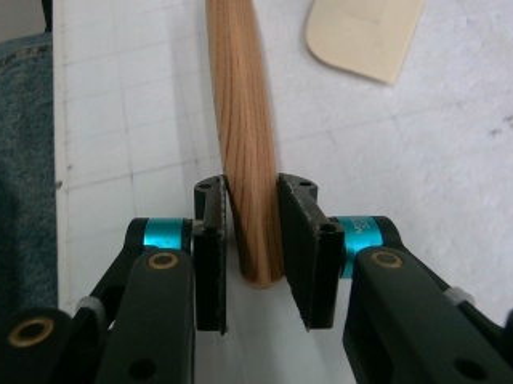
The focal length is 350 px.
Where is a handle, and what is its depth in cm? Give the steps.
Location: (238, 84)
Edges: (219, 146), (272, 139)
Size in pixels = √((272 − 219)² + (146 − 139)²) = 53 px
Real size ≈ 1.5 cm
Depth = focal length × real size ÷ size in pixels = 350 × 1.5 ÷ 53 = 9.9 cm
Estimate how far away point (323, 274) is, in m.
0.069
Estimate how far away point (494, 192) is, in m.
0.111
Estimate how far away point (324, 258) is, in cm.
6.8
